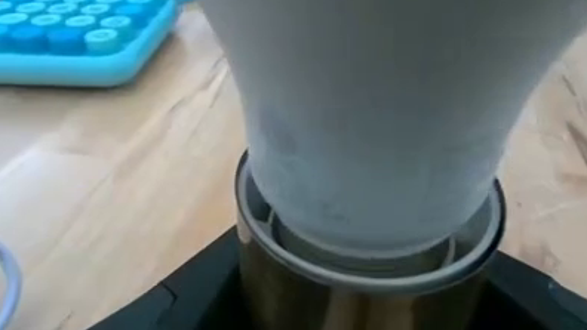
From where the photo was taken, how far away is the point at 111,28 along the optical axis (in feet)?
0.81

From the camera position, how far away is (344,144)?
0.05 meters

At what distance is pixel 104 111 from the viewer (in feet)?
0.77

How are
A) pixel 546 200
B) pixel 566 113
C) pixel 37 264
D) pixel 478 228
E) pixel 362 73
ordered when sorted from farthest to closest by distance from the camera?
pixel 566 113 > pixel 546 200 > pixel 37 264 > pixel 478 228 > pixel 362 73

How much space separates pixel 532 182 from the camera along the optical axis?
189 mm

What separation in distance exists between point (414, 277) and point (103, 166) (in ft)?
0.54

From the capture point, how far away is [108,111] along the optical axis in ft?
0.77

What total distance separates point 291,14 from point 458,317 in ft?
0.17

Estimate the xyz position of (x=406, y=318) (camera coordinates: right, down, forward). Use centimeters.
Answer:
(1.6, 2.2, 6.7)

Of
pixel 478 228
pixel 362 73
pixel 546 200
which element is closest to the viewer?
pixel 362 73

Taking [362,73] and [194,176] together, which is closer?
[362,73]

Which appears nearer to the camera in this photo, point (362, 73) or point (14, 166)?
point (362, 73)

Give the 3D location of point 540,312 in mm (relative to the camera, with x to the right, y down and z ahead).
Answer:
(34, 20, 64)

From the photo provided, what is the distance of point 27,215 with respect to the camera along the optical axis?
0.575ft

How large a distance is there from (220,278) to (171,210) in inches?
4.18

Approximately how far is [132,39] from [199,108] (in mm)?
56

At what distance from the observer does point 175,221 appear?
0.563ft

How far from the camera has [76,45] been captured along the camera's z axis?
23.8 cm

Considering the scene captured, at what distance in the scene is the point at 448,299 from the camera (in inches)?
2.63

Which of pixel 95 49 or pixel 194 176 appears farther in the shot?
pixel 95 49

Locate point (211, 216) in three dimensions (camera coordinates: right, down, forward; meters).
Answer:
(-0.030, 0.019, 0.174)

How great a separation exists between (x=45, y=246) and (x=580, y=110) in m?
0.24
